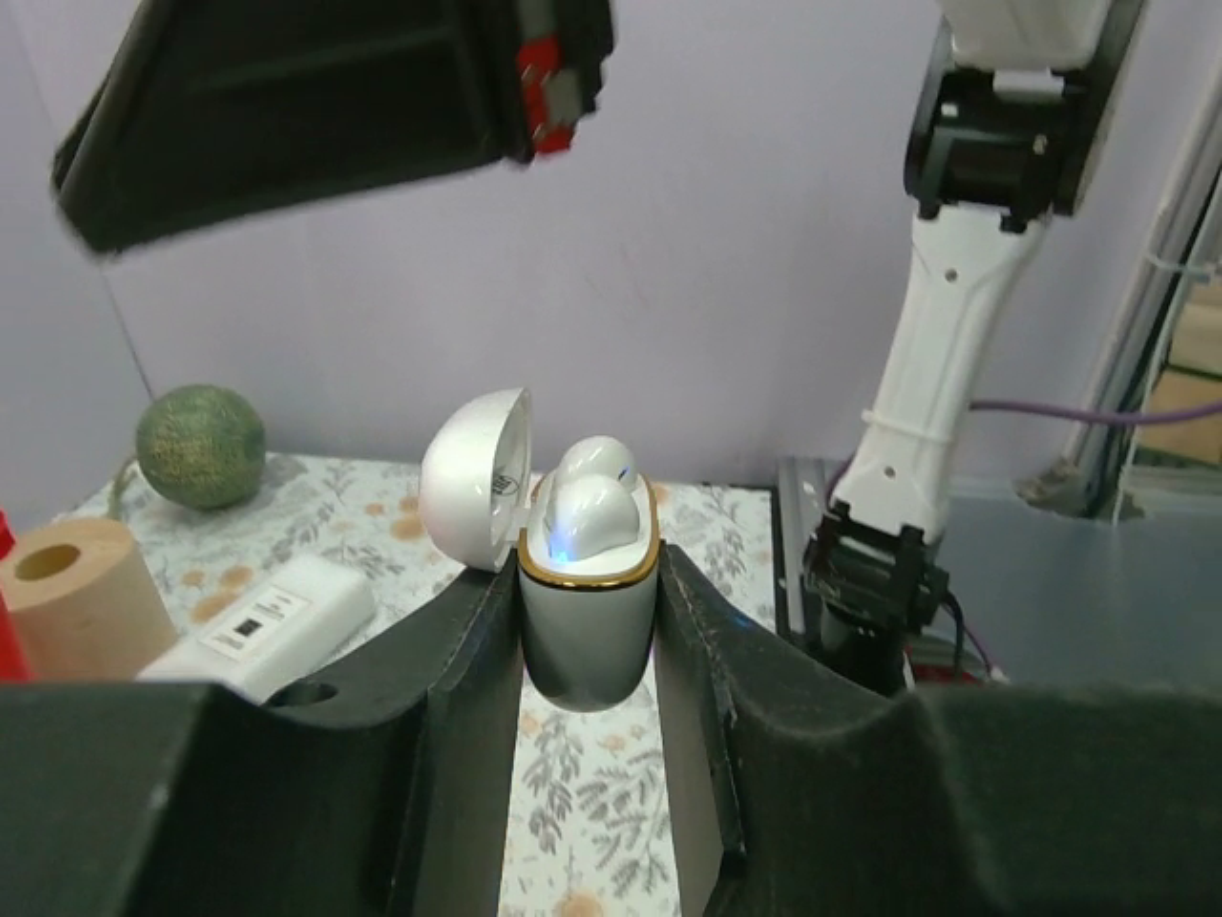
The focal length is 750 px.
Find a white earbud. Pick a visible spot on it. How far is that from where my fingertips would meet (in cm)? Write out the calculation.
Where the fingertips would meet: at (589, 556), depth ≈ 14.9 cm
White earbud: at (596, 520), depth ≈ 11.8 cm
Ahead = object depth - fingertip depth = 11.8 - 14.9 = -3.1 cm
Right of the fingertips ≈ 0.1 cm
Down from the fingertips ≈ -0.9 cm
Distance = sqrt(ahead^2 + right^2 + down^2) = sqrt((-3.1)^2 + 0.1^2 + (-0.9)^2) = 3.2 cm
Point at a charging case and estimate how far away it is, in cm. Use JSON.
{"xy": [587, 629], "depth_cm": 11.5}
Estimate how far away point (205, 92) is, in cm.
13.1
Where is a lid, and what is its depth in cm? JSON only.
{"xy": [478, 459], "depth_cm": 11.2}
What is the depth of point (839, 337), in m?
0.726
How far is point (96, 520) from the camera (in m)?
0.566
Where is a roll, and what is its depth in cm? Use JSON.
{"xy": [86, 610], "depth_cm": 50.6}
